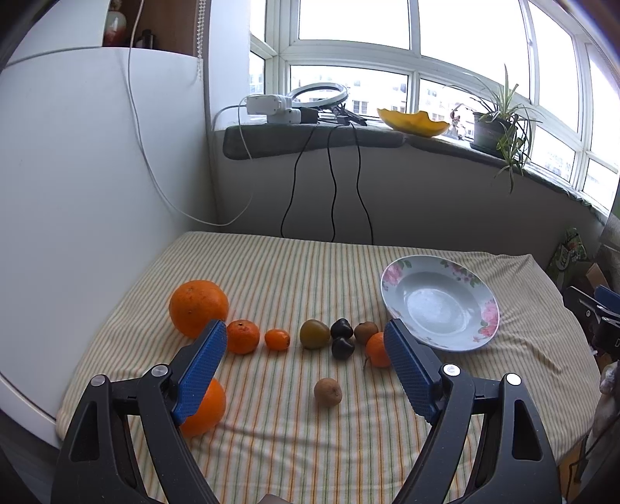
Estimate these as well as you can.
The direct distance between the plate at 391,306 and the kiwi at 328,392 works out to 13.1 centimetres.
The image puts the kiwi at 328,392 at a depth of 18.6 centimetres.
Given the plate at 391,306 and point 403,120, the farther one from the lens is point 403,120.
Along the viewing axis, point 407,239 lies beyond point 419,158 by 12.4 centimetres.
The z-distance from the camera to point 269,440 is 16.3 centimetres.
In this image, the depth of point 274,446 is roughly 15.9 centimetres.
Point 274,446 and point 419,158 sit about 58.4 centimetres from each other.
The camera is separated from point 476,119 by 47.7 centimetres.
